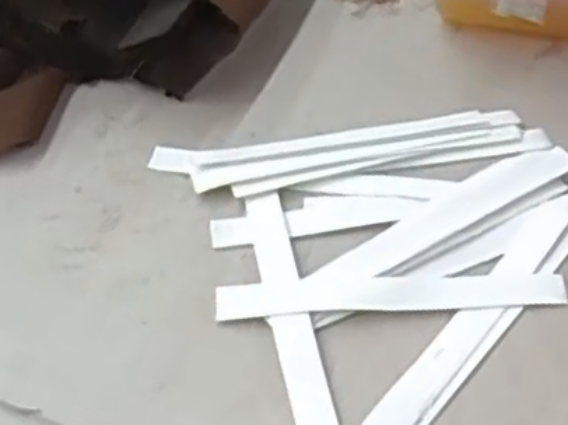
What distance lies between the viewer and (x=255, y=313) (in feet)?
1.166

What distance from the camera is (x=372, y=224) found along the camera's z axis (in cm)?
38.9

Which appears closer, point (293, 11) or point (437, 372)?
point (437, 372)

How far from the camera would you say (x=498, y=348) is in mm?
339

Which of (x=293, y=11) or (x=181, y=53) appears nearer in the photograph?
(x=181, y=53)

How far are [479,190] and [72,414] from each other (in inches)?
7.77

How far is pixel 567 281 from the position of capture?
0.361m

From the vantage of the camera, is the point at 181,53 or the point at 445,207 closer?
the point at 445,207

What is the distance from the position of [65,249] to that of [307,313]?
0.360ft

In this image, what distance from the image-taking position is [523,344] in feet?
1.118

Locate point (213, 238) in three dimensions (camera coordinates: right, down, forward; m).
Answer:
(-0.030, 0.011, 0.388)

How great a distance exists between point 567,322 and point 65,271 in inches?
8.06

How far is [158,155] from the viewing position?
1.391ft

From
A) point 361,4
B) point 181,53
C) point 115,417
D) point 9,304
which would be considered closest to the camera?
point 115,417

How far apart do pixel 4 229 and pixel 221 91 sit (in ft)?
0.430

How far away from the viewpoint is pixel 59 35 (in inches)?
17.67

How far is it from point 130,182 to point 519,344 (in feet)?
0.616

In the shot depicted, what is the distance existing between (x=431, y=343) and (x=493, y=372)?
0.026 m

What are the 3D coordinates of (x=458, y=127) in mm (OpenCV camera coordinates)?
(83, -40, 426)

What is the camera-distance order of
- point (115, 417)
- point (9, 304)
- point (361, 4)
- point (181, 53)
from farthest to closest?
1. point (361, 4)
2. point (181, 53)
3. point (9, 304)
4. point (115, 417)

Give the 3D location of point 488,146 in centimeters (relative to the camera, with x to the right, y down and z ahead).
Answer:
(9.7, -3.1, 42.0)

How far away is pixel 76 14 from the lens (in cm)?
43.9

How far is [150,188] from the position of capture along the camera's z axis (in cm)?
41.2
